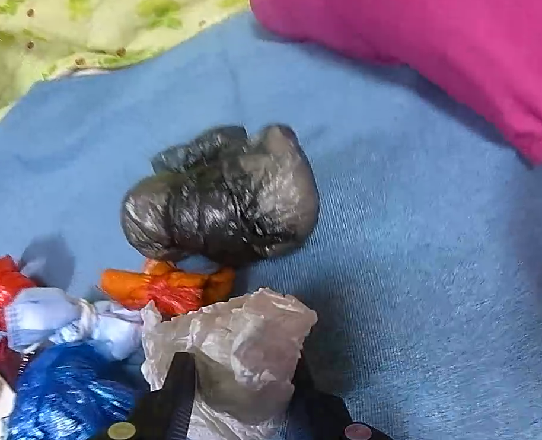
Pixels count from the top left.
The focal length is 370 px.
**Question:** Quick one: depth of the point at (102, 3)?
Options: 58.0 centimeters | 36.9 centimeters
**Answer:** 58.0 centimeters

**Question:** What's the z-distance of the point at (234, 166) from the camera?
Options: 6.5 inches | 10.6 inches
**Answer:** 6.5 inches

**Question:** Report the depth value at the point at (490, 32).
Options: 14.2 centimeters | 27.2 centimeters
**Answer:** 14.2 centimeters

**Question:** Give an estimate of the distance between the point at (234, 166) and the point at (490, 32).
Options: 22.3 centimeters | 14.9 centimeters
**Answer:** 14.9 centimeters

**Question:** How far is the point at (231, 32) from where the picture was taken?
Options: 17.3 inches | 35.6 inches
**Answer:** 17.3 inches

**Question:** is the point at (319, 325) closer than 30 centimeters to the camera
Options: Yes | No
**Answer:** Yes

